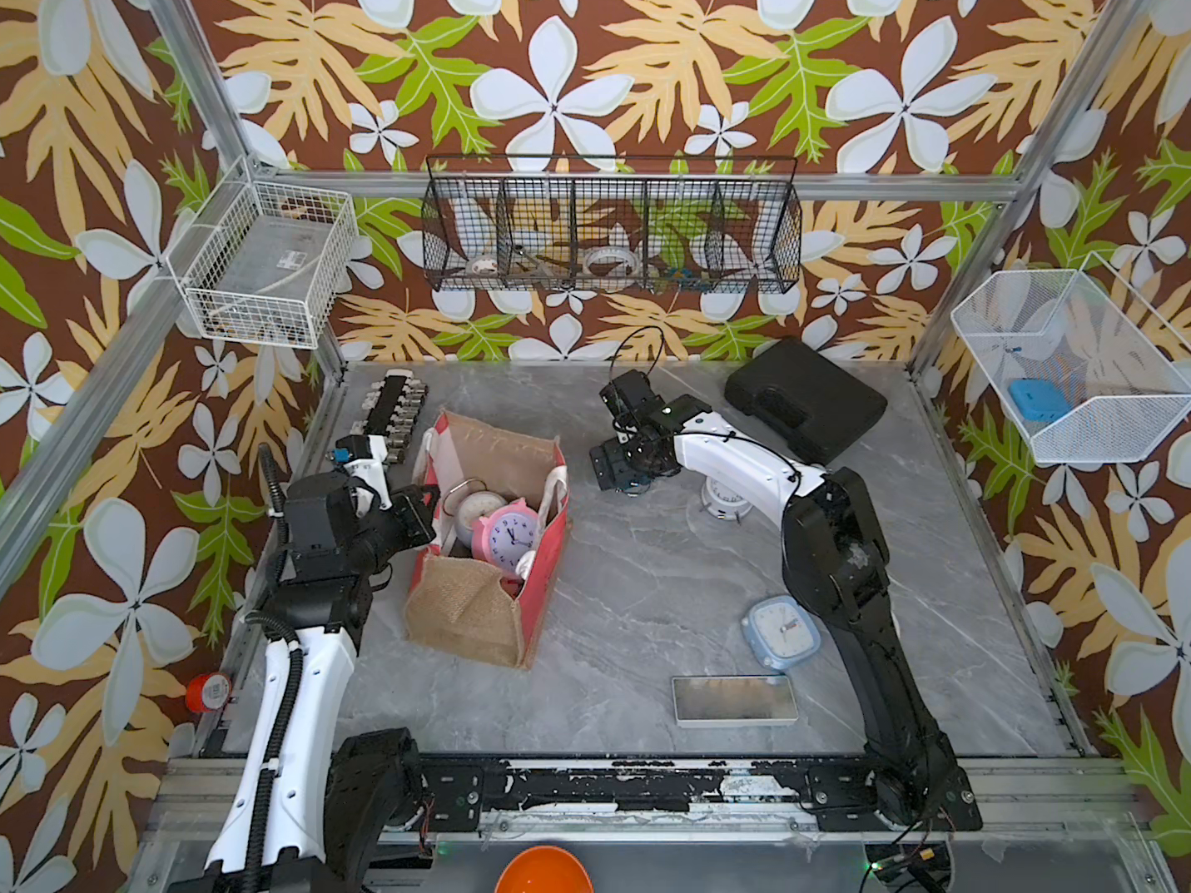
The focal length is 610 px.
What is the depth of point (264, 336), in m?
0.809
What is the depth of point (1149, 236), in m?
0.737
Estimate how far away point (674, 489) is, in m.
1.035
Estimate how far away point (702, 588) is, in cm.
93.5
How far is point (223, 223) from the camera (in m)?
0.838
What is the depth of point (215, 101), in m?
0.833
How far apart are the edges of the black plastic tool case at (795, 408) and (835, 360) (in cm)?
13.7
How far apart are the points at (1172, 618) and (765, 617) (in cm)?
45.8
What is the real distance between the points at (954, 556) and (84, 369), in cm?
118.6
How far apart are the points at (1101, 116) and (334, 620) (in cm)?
112.6
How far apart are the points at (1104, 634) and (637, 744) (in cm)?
63.4
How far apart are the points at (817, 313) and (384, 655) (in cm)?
95.4
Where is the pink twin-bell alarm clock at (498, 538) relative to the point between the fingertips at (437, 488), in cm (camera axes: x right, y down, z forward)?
7.1, 7.4, 5.6
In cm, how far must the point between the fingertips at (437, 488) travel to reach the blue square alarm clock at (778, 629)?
51.1
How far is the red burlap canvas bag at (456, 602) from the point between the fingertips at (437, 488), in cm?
14.5
